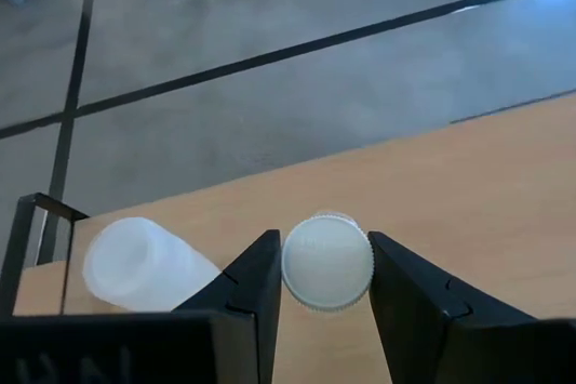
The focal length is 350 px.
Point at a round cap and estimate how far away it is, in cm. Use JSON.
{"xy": [326, 249], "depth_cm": 9.9}
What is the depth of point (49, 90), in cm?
182.3
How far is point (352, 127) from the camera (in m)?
1.402
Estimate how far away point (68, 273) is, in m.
0.193
